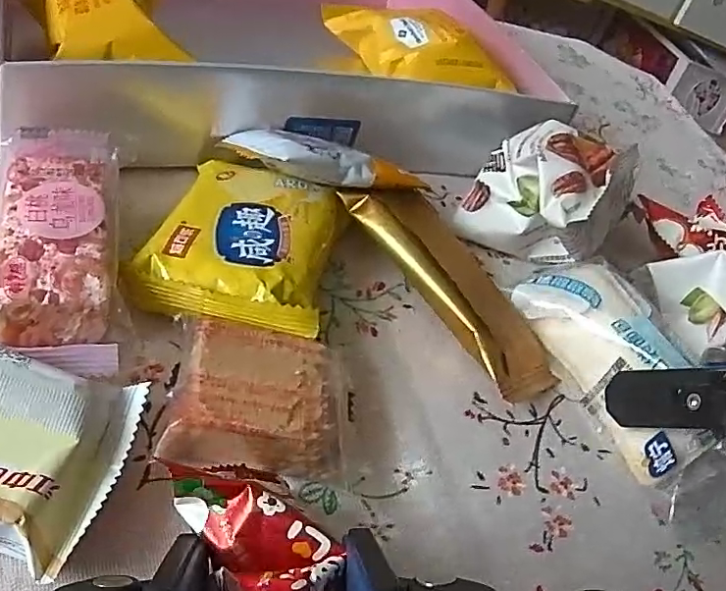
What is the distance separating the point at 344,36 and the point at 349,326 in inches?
8.00

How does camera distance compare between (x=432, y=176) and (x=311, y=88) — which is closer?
(x=311, y=88)

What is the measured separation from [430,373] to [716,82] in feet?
5.202

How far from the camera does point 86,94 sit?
0.239 metres

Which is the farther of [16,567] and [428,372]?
[428,372]

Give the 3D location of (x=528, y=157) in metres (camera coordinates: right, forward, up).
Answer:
(0.065, 0.280, 0.055)

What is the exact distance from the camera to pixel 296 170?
24.6 cm

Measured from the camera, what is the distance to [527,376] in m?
0.244

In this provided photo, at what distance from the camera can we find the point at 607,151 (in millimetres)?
295

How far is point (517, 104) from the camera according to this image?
0.315 meters

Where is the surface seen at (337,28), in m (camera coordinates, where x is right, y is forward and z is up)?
(-0.011, 0.380, 0.145)

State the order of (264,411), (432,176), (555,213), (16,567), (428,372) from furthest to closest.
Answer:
(432,176) → (555,213) → (428,372) → (264,411) → (16,567)

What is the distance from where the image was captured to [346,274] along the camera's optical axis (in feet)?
0.854

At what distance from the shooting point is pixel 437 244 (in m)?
0.262

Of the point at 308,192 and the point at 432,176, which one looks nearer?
the point at 308,192

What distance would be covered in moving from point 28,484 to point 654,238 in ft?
0.975

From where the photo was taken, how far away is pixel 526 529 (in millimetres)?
204

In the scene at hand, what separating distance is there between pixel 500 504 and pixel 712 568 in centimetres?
8.5

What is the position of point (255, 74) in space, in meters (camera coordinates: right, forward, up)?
(-0.038, 0.261, 0.082)

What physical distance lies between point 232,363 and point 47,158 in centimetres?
10.1

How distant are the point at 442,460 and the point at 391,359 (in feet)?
0.130

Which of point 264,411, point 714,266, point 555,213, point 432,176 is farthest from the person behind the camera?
point 432,176

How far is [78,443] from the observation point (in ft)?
0.550
